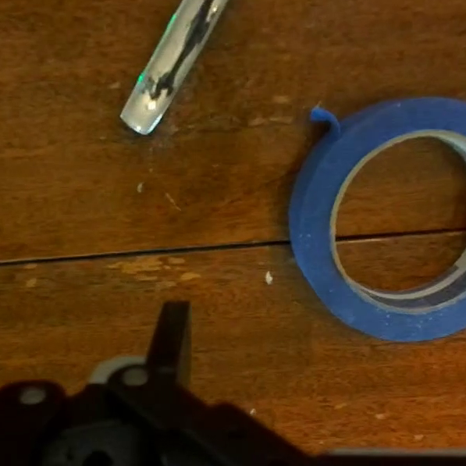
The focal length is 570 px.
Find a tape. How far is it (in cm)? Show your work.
Location: (421, 313)
Edge pixels: (405, 100), (427, 339)
Apparent size = sqrt((427 - 405)**2 + (339 - 100)**2) = 240 px
True size ~ 10.7 cm
Depth = focal length * true size / apparent size = 570 * 10.7 / 240 = 25.4 cm
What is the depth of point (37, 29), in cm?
23.6
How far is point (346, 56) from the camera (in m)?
0.250
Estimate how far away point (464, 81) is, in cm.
25.8
